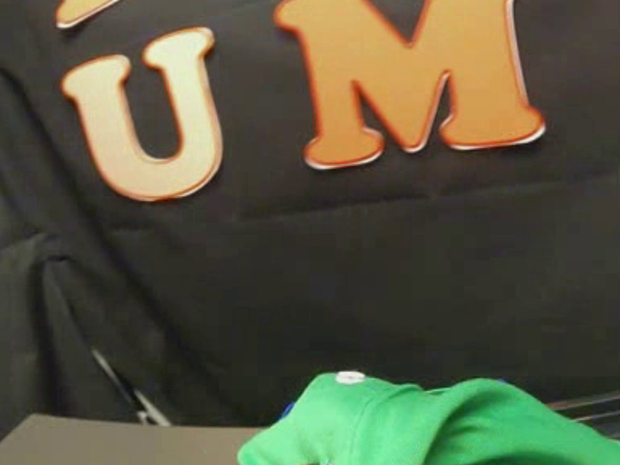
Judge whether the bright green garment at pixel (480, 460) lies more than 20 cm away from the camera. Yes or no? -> no
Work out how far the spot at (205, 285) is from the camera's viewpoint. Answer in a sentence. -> The camera is 106.7 cm from the spot at (205, 285).
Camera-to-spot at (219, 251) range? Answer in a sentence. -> Its depth is about 102.0 cm.
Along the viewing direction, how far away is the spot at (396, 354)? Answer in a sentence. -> It's about 99.8 cm away.
